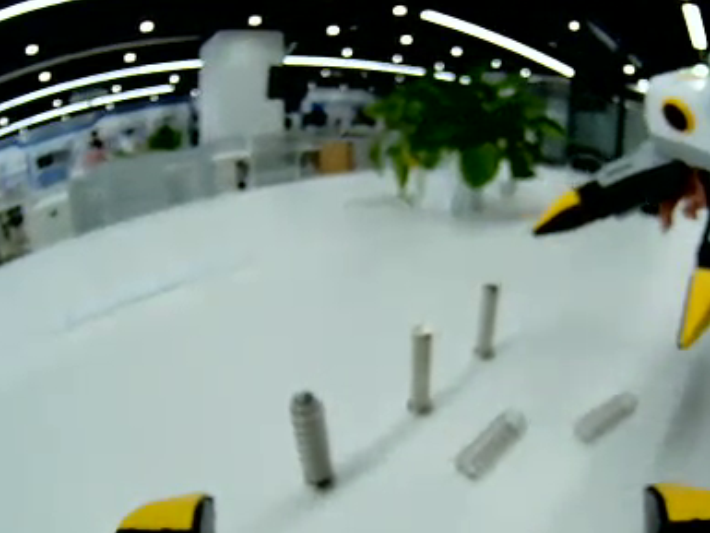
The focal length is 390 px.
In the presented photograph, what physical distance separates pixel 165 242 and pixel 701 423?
76.6cm

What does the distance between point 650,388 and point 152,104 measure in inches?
248.58

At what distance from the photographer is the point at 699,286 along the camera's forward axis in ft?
0.50

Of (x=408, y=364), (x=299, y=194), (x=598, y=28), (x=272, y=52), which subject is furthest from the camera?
(x=272, y=52)

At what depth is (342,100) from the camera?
549.4cm

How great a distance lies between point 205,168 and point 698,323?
1136 millimetres

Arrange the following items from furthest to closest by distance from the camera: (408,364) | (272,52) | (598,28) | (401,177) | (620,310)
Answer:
(272,52) → (598,28) → (401,177) → (620,310) → (408,364)

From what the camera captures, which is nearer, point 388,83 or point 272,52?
point 272,52

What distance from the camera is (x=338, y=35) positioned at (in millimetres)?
5121

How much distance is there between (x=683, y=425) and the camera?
0.18 meters

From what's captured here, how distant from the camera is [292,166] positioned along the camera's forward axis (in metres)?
3.37

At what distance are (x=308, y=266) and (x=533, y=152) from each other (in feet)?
1.63

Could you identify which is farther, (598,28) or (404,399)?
(598,28)

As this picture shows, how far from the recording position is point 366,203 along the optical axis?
0.83m

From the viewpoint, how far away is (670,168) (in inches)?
8.21

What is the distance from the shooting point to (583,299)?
367 millimetres

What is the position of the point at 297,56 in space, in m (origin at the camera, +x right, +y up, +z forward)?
(-0.962, 3.143, 5.251)

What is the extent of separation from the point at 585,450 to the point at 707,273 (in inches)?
5.04

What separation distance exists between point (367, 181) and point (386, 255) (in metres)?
0.68

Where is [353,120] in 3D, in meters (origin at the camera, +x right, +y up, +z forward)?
(-0.085, 2.133, 5.486)

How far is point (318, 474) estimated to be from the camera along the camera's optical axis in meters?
0.18

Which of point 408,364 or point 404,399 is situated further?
point 408,364

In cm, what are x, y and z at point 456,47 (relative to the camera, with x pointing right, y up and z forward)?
(137.6, 340.3, 519.0)
